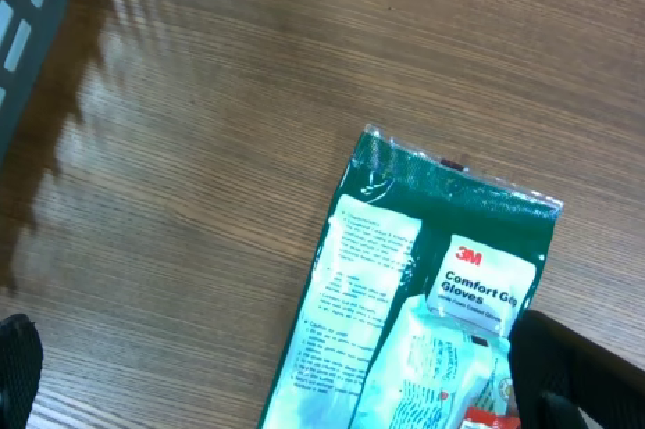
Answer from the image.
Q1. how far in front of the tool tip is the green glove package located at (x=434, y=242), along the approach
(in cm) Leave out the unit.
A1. 15.8

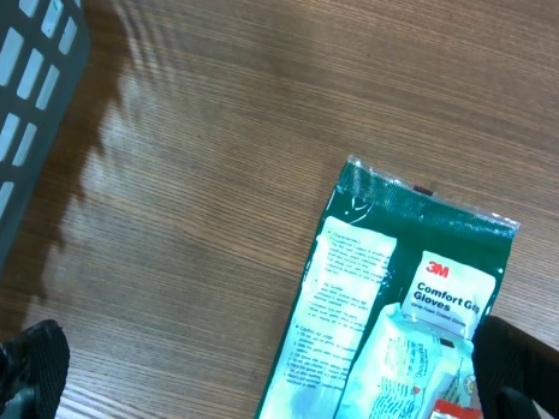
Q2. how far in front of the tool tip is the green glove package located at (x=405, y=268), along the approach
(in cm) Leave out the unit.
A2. 15.4

